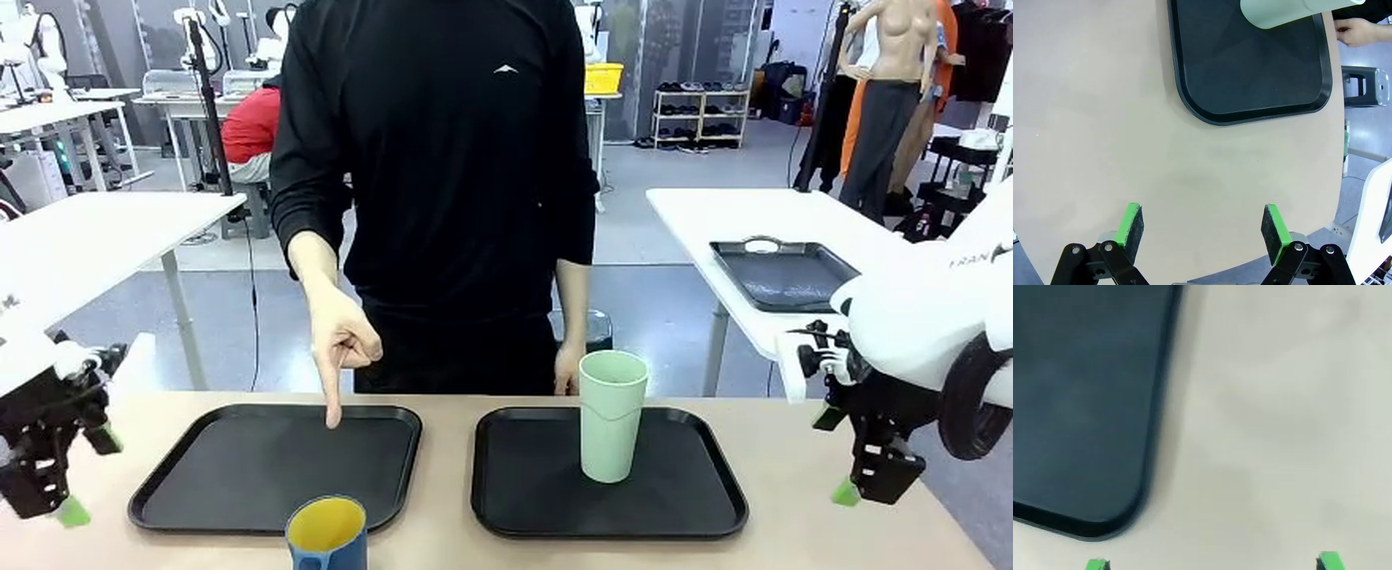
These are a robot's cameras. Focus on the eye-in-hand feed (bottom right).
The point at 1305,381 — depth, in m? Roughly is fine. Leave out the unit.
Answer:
0.26
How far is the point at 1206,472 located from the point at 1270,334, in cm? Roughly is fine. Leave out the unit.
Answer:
11
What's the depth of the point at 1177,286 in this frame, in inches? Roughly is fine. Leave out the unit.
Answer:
10
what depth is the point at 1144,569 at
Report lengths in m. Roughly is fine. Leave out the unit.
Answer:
0.29
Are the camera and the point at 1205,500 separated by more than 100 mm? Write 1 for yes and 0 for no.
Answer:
1
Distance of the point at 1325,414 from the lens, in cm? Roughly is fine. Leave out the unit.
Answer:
26
